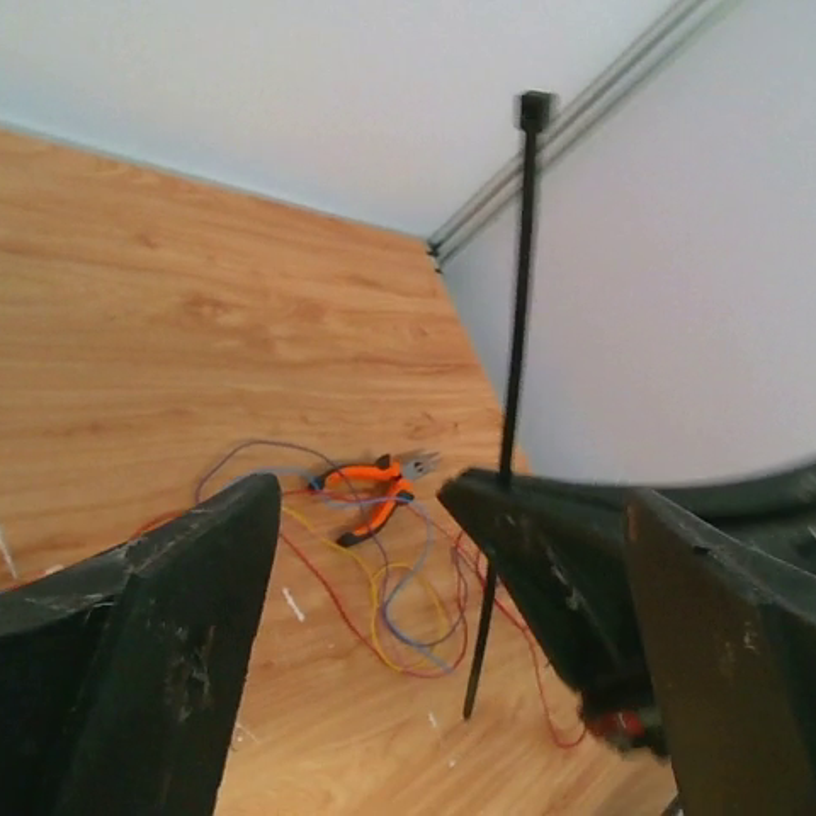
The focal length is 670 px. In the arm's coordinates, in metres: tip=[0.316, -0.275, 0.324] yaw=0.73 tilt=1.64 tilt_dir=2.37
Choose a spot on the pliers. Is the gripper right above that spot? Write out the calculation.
Pliers: pixel (393, 471)
Spot straight below the gripper: (34, 794)
Offset right in the picture ≈ 0.170 m
Offset up in the picture ≈ 0.287 m
Picture right, in the arm's axes = (cos(yaw), sin(yaw)) = (cos(0.73), sin(0.73)) = (0.745, 0.667)
Picture up, in the arm's axes = (-sin(yaw), cos(yaw)) = (-0.667, 0.745)
Move = offset right × picture right + offset up × picture up = 0.170 × (0.745, 0.667) + 0.287 × (-0.667, 0.745) = (-0.065, 0.327) m
Goal = tip + move = (0.316, -0.275) + (-0.065, 0.327) = (0.251, 0.052) m
Distance to move = √((-0.065)² + 0.327²) = 0.333 m
Lined up (within 0.02 m)? 0.333 ≥ 0.02, so no
